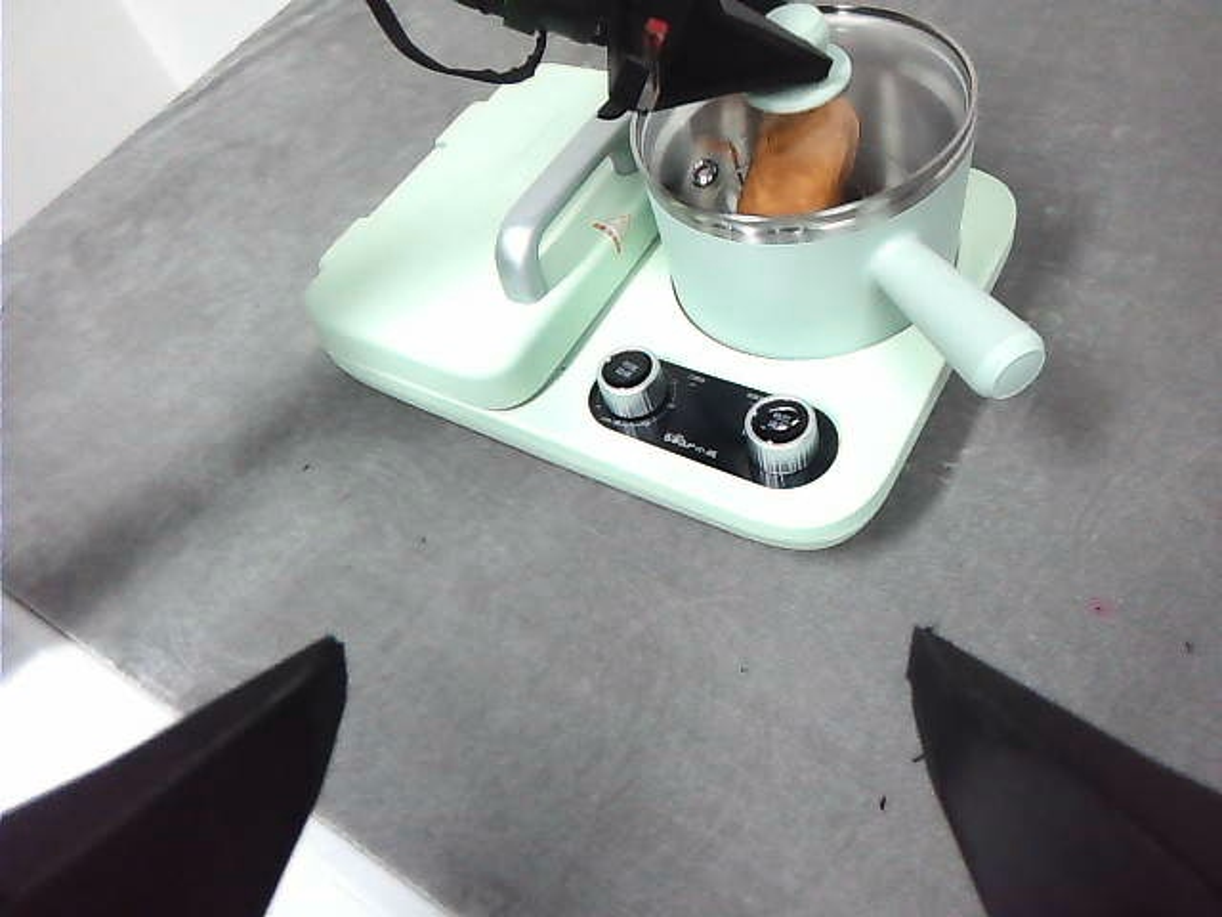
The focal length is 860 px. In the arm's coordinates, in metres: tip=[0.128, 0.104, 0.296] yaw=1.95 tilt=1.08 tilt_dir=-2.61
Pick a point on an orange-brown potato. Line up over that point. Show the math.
Orange-brown potato: pixel (800, 157)
Where the gripper would land: below the image
Offset right in the image ≈ 0.047 m
Offset up in the image ≈ 0.305 m
Image right, in the arm's axes = (cos(yaw), sin(yaw)) = (cos(1.95), sin(1.95)) = (-0.370, 0.929)
Image up, in the arm's axes = (-sin(yaw), cos(yaw)) = (-0.929, -0.370)
Move = offset right × image right + offset up × image up = 0.047 × (-0.370, 0.929) + 0.305 × (-0.929, -0.370) = (-0.301, -0.069) m
Goal = tip + move = (0.128, 0.104) + (-0.301, -0.069) = (-0.173, 0.035) m
Length of the move = √((-0.301)² + (-0.069)²) = 0.309 m
Already lined up (within 0.02 m)? 0.309 ≥ 0.02, so no
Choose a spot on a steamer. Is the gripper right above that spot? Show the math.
Steamer: pixel (802, 268)
Where the gripper would land: below the image
Offset right in the image ≈ 0.040 m
Offset up in the image ≈ 0.253 m
Image right, in the arm's axes = (cos(yaw), sin(yaw)) = (cos(1.95), sin(1.95)) = (-0.370, 0.929)
Image up, in the arm's axes = (-sin(yaw), cos(yaw)) = (-0.929, -0.370)
Move = offset right × image right + offset up × image up = 0.040 × (-0.370, 0.929) + 0.253 × (-0.929, -0.370) = (-0.250, -0.056) m
Goal = tip + move = (0.128, 0.104) + (-0.250, -0.056) = (-0.122, 0.048) m
Length of the move = √((-0.250)² + (-0.056)²) = 0.256 m
Lined up (within 0.02 m)? 0.256 ≥ 0.02, so no
